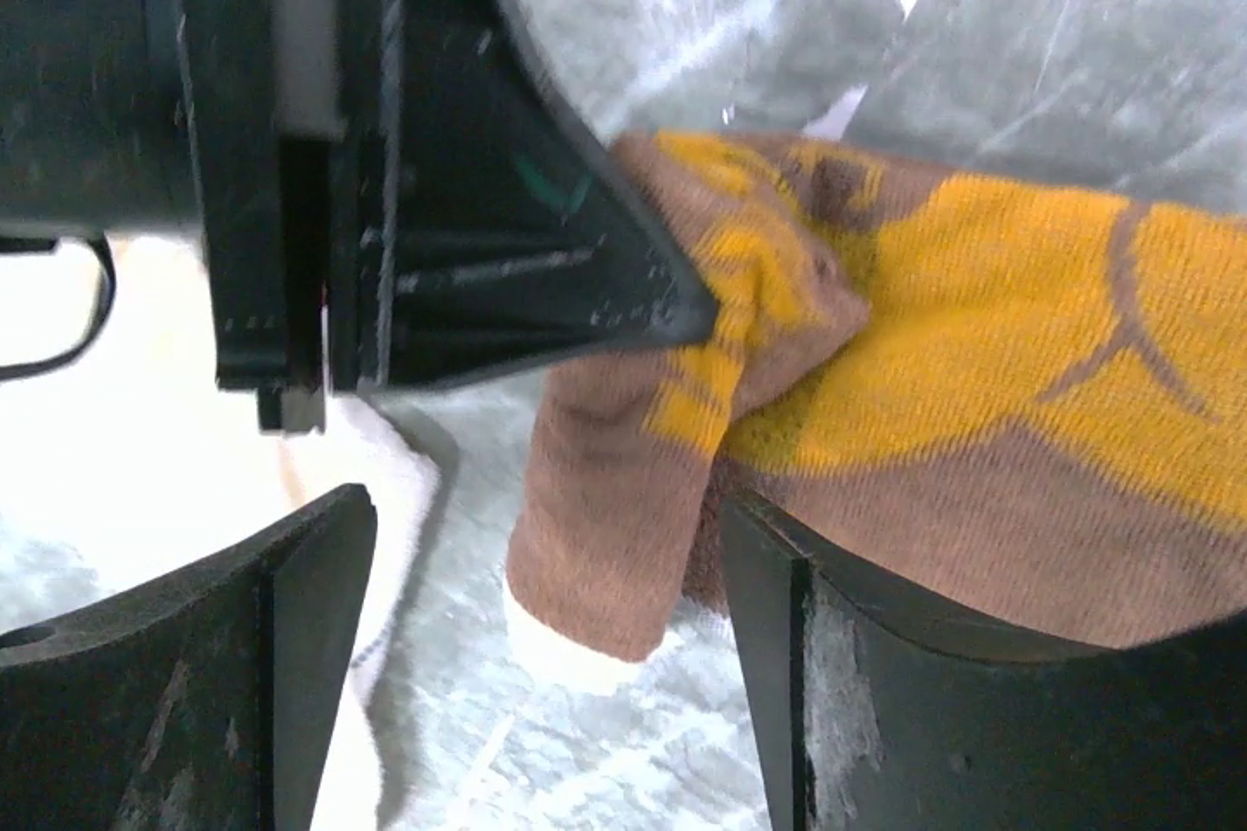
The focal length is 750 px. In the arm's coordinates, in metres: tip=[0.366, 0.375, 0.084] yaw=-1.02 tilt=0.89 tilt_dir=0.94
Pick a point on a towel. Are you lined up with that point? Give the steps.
Towel: pixel (986, 380)
Going straight down, the gripper lands at: (608, 483)
Error right in the picture ≈ 0.079 m
Error up in the picture ≈ 0.024 m
Picture right, in the arm's axes = (cos(yaw), sin(yaw)) = (cos(-1.02), sin(-1.02)) = (0.523, -0.852)
Picture up, in the arm's axes = (-sin(yaw), cos(yaw)) = (0.852, 0.523)
Move = error right · picture right + error up · picture up = 0.079 · (0.523, -0.852) + 0.024 · (0.852, 0.523) = (0.062, -0.055) m
Goal = tip + move = (0.366, 0.375) + (0.062, -0.055) = (0.428, 0.320) m
Distance to move = √(0.062² + (-0.055)²) = 0.083 m
Lined up (within 0.02 m)? 0.083 ≥ 0.02, so no
